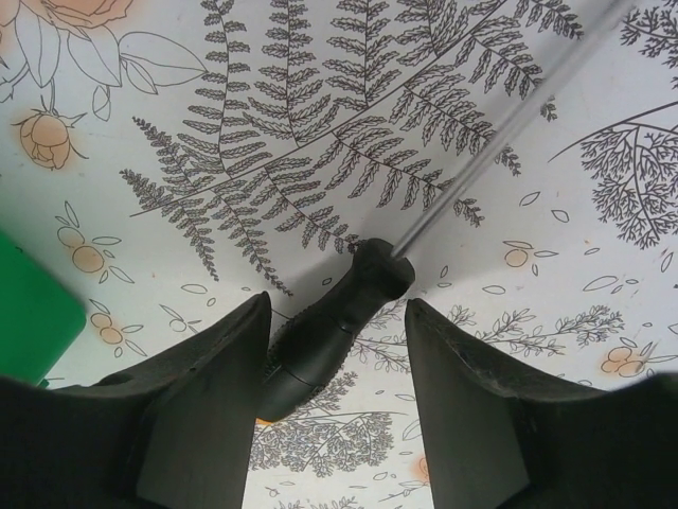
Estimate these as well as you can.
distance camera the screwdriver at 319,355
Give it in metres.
0.140 m
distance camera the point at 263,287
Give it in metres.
0.156 m
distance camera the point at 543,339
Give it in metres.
0.158 m
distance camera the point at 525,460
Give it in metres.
0.056 m
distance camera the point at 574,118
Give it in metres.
0.119 m
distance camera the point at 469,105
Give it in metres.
0.119 m
